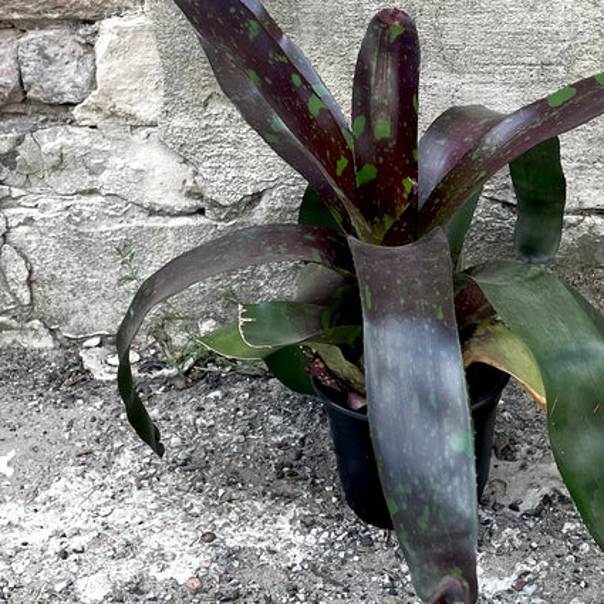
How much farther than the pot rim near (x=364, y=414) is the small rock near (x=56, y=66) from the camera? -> 0.2 m.
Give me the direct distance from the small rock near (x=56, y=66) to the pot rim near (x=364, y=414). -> 0.5 m.
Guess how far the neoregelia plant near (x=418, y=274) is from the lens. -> 1.1 m.
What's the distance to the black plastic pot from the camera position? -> 1.3 m.
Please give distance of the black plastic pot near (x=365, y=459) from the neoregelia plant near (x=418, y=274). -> 0.2 m.
